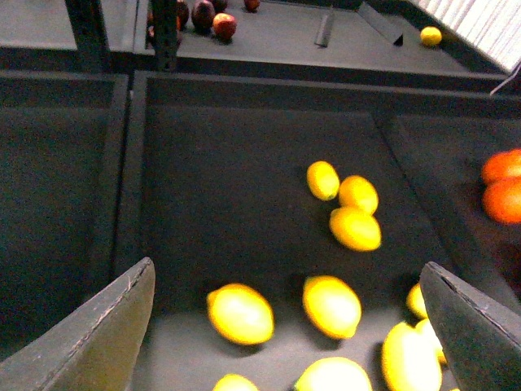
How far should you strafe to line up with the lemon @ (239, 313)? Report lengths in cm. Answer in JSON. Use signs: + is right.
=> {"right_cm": -3.4}
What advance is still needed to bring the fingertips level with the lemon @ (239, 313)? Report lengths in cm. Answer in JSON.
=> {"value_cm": 19.4}
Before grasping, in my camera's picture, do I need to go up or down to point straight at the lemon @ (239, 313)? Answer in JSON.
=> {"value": "down"}
